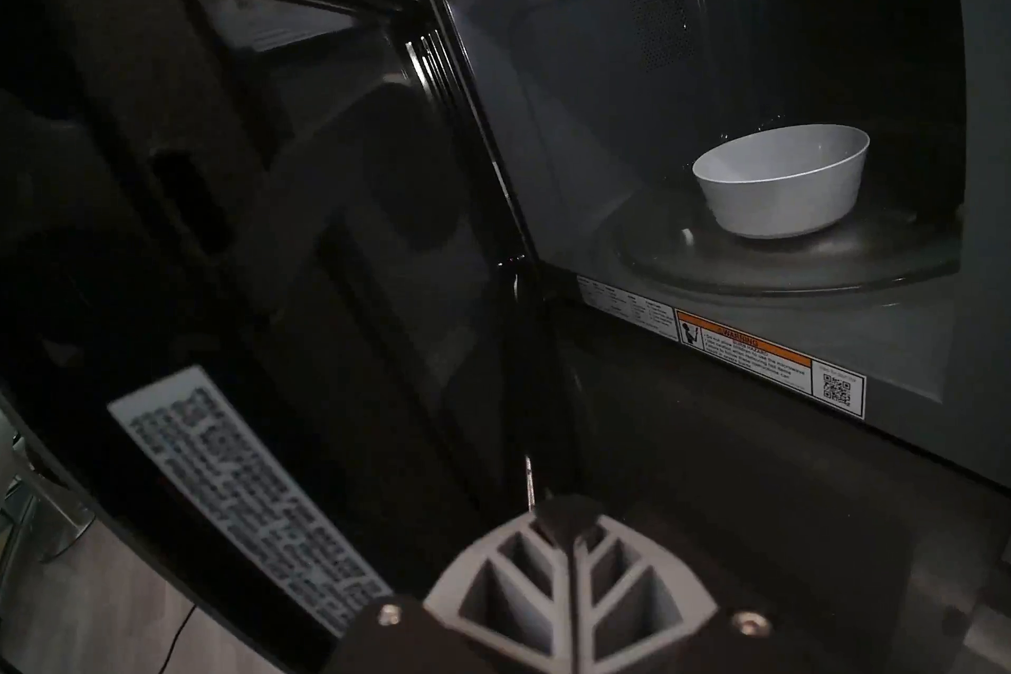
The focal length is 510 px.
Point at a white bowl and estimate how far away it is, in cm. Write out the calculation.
Location: (784, 182)
Endpoints: (704, 195), (863, 170)
Span in the image = √((863 − 704)² + (195 − 170)²) = 161 px
Real span ≈ 10.0 cm
Distance = focal length × real span ÷ span in the image = 510 × 10.0 ÷ 161 = 31.7 cm
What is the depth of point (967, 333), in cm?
18.1
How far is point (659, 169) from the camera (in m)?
0.517
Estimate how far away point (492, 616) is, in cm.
8.8
